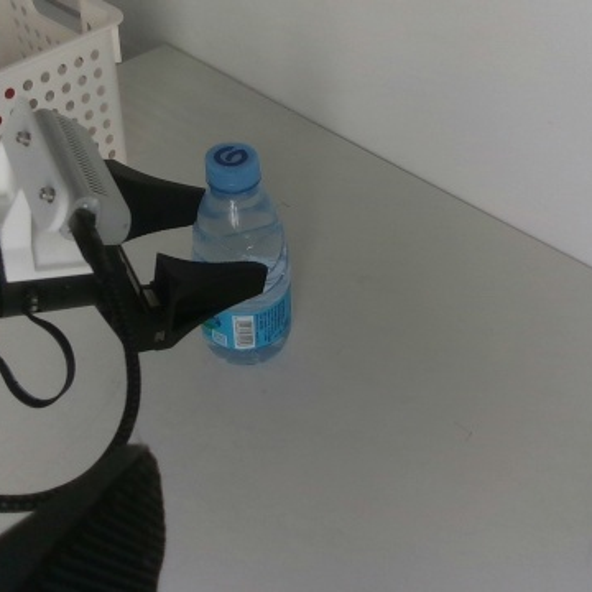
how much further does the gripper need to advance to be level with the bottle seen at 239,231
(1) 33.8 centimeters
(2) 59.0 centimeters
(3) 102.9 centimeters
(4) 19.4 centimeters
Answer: 1
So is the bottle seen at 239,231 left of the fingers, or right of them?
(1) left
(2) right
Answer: 1
